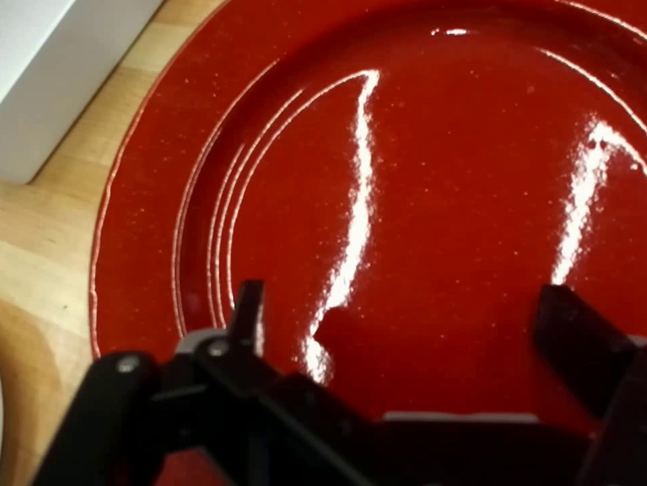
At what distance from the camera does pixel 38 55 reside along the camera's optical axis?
217 mm

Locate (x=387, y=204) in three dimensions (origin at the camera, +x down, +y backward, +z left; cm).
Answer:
(-1.4, -18.8, -2.4)

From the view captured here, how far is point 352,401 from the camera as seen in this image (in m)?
0.176

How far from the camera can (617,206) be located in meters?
0.164

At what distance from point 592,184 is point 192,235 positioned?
149 millimetres

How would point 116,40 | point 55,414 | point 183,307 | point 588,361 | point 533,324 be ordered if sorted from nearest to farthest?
point 588,361, point 533,324, point 183,307, point 55,414, point 116,40

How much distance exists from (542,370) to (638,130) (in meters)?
0.086

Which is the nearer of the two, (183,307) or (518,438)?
(518,438)

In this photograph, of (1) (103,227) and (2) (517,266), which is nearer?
(2) (517,266)

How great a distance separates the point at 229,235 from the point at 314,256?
39mm

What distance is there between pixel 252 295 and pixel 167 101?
4.42 inches

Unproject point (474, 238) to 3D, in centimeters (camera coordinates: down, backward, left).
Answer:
(-0.2, -17.5, -5.3)

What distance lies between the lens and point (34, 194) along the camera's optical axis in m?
0.250

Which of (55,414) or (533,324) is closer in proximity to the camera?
(533,324)

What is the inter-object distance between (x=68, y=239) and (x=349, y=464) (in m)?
0.210

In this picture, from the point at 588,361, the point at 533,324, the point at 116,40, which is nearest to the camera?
the point at 588,361

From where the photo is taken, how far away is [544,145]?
175 mm

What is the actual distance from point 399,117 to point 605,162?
0.073 metres

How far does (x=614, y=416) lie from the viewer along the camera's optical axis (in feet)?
0.290

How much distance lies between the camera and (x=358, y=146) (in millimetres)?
197

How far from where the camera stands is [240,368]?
0.106 m

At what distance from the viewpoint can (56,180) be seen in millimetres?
248

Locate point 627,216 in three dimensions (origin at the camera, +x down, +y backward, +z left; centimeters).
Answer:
(-0.9, -16.2, -9.8)
